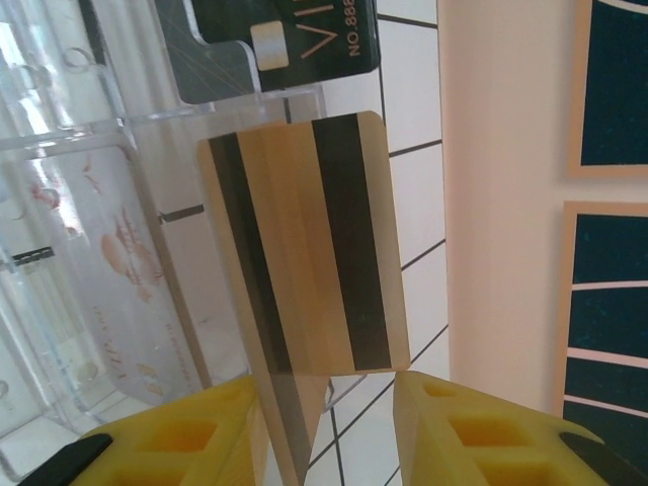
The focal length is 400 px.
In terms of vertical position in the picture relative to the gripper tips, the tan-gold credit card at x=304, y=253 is further up.
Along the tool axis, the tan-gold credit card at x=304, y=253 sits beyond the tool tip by 1.1 inches.
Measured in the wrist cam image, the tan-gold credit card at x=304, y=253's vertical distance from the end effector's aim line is 0.9 inches up.
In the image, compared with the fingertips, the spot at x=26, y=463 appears lower.
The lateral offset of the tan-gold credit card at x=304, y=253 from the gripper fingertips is 0.3 inches to the left.
